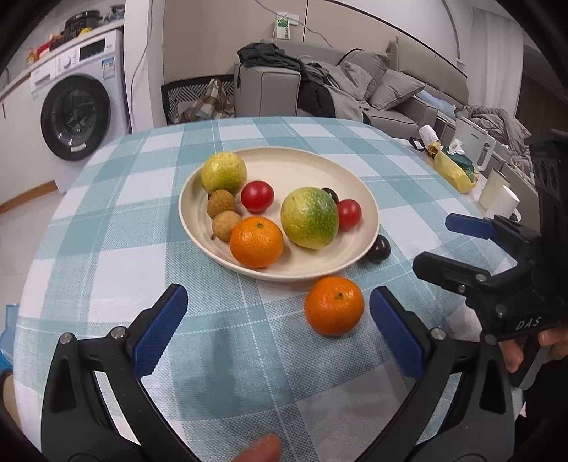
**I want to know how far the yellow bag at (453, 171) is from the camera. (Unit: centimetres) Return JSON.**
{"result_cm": 48.6}

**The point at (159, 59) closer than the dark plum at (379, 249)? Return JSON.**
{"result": false}

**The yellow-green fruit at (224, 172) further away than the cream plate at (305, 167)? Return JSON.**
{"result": false}

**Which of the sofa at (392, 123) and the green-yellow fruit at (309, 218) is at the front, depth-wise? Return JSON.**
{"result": "green-yellow fruit"}

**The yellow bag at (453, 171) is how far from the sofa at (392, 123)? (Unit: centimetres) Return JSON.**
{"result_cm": 80.9}

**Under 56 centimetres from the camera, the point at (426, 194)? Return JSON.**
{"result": true}

